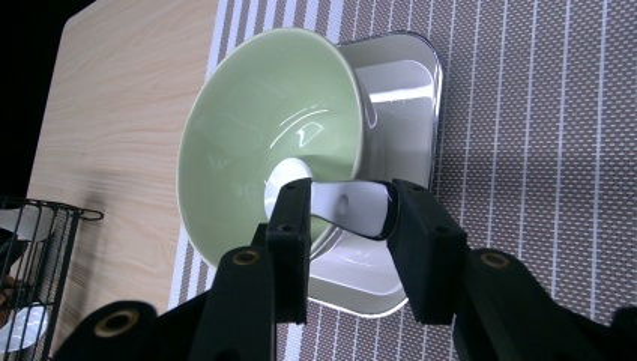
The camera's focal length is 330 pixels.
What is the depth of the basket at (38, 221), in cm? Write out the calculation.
True span ≈ 15.3 cm
Opposite edges: (51, 202), (51, 340)
Span in pixels = 340 − 202 = 138 px
Distance = focal length × true span ÷ span in pixels = 330 × 15.3 ÷ 138 = 36.6 cm
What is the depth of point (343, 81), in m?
0.160
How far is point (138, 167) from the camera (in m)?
0.362
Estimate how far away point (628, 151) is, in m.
0.130
